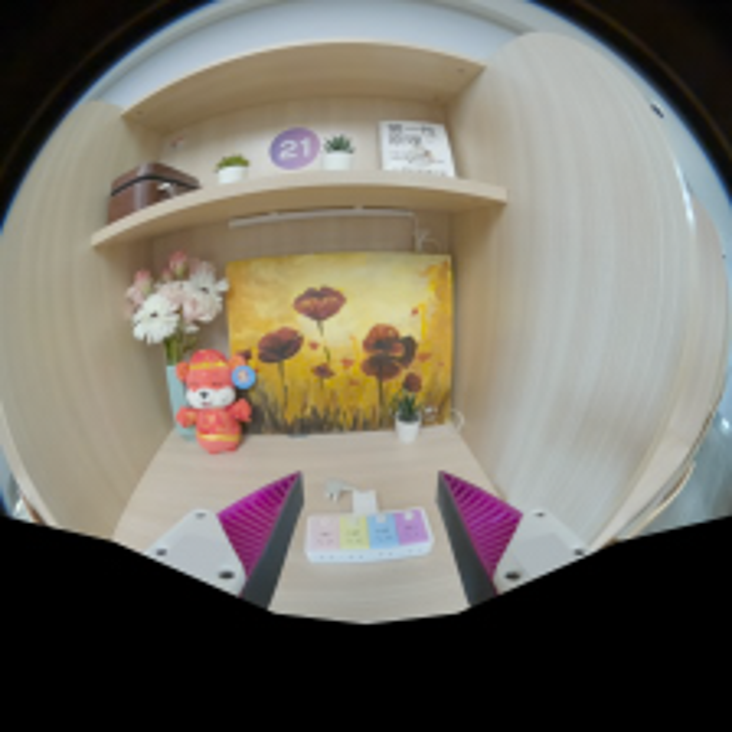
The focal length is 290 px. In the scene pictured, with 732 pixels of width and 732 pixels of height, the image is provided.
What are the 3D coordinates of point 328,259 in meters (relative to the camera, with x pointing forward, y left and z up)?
(0.566, 0.080, 0.220)

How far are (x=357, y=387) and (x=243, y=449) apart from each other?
299 mm

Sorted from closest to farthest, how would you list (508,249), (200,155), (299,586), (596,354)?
(596,354) → (299,586) → (508,249) → (200,155)

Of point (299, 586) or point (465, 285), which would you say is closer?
point (299, 586)

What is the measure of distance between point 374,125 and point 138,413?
863mm

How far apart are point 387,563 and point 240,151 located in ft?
2.841

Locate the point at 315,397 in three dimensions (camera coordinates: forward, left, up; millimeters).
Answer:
(622, 113, -70)

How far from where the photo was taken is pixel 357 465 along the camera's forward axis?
550mm

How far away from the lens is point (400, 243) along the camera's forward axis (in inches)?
23.93

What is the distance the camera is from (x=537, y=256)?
0.320 meters

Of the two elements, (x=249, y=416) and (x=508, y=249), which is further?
(x=249, y=416)

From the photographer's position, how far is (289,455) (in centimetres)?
57.5

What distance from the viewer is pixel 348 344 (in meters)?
0.605

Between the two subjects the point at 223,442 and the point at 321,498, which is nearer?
the point at 321,498

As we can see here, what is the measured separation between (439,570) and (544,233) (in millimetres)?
489

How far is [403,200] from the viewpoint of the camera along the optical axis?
46.3 cm

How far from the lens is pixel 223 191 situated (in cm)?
31.3

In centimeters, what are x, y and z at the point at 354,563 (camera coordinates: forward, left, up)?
(34.3, 1.8, -29.0)

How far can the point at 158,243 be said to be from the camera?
1.729 feet

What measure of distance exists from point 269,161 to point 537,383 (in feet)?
2.263

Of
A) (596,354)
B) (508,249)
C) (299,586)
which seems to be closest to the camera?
(596,354)

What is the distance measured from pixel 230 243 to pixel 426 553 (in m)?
0.724

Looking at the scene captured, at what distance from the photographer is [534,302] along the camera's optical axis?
34.5 cm
